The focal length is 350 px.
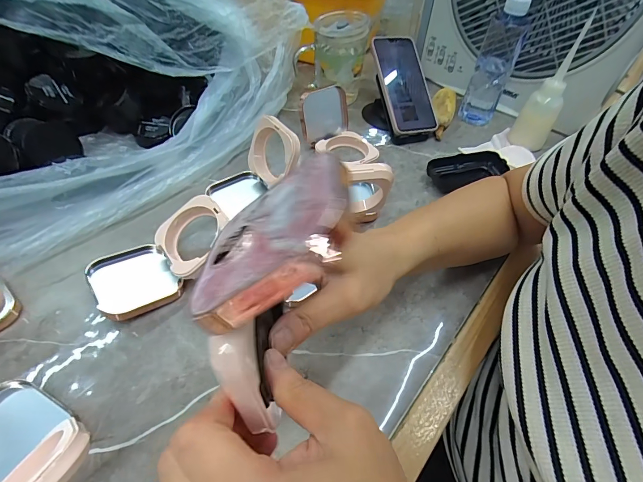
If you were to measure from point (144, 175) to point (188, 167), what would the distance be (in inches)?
2.12

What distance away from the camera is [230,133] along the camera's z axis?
487mm

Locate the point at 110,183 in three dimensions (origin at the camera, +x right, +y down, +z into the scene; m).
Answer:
(-0.229, -0.062, 0.399)

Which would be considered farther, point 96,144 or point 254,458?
point 96,144

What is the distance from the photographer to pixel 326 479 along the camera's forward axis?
137 millimetres

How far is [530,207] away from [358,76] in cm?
46.1

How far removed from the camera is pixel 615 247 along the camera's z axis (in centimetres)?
21.5

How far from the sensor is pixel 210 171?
1.573 ft

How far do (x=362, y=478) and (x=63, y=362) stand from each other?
1.001ft

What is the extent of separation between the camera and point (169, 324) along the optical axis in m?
0.350

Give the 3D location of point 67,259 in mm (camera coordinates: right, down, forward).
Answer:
(-275, 20, 397)

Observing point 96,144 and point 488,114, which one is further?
point 488,114

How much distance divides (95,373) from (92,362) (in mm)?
11

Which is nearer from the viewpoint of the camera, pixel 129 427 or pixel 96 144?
pixel 129 427

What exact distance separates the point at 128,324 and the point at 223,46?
406 millimetres

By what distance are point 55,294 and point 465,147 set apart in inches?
22.12

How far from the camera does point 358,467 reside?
0.478ft

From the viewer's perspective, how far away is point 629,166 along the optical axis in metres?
0.209

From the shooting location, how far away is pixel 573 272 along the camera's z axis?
0.780ft

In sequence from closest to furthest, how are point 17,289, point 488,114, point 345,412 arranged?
point 345,412 → point 17,289 → point 488,114

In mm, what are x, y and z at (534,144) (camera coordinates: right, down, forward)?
(337, -152, 545)

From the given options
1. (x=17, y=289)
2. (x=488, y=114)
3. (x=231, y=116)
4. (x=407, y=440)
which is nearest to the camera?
(x=407, y=440)

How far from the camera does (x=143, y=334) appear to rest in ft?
1.122
